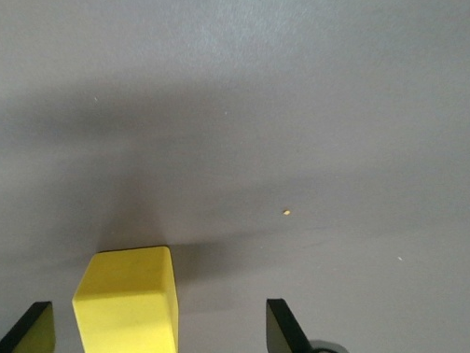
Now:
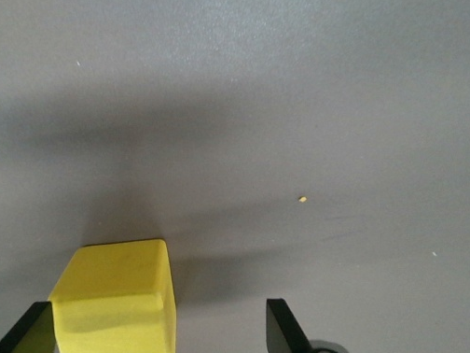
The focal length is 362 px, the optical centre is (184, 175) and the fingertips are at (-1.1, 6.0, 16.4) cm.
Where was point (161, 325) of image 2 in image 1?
[167, 319]
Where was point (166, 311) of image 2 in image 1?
[170, 307]
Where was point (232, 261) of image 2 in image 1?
[227, 264]
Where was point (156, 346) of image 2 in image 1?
[162, 337]
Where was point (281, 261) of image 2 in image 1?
[268, 264]
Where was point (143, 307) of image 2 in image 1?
[152, 305]
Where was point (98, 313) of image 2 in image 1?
[114, 309]
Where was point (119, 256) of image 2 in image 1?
[130, 261]
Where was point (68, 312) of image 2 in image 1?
[88, 309]
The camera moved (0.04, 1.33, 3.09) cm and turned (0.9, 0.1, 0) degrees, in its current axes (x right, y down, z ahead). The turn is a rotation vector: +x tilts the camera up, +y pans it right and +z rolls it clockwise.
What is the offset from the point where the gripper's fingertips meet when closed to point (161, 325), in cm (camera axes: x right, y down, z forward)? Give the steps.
Same point in image 1: (167, 319)
Lens distortion: small
With the camera's turn undone = (167, 319) rotated by (-0.9, -0.1, 0) degrees = (166, 326)
Parallax in x = 166 - 161 = 5 px, too small to triangulate
Depth ≈ 15.3 cm
Right of the camera = (x - centre x) · depth / focal length = (161 - 184) · 15.3 / 362 = -1.0 cm
Down from the camera = (y - centre y) · depth / focal length = (325 - 175) · 15.3 / 362 = 6.3 cm
Offset = (right, down, depth) - fingertips = (-1.0, 6.3, 15.3) - (-1.1, 6.0, 16.4) = (0.1, 0.3, -1.1) cm
Between the fingers? yes
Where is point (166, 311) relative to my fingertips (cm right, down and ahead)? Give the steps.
Same point in image 1: (170, 307)
Lens distortion: small
With the camera's turn undone = (170, 307) rotated by (-0.9, -0.1, 0) degrees = (169, 313)
Parallax in x = 169 - 166 = 3 px, too small to triangulate
Depth ≈ 15.9 cm
Right of the camera = (x - centre x) · depth / focal length = (166 - 184) · 15.9 / 362 = -0.8 cm
Down from the camera = (y - centre y) · depth / focal length = (311 - 175) · 15.9 / 362 = 6.0 cm
Offset = (right, down, depth) - fingertips = (-0.8, 6.0, 15.9) - (-1.1, 6.0, 16.4) = (0.3, 0.0, -0.5) cm
Between the fingers? yes
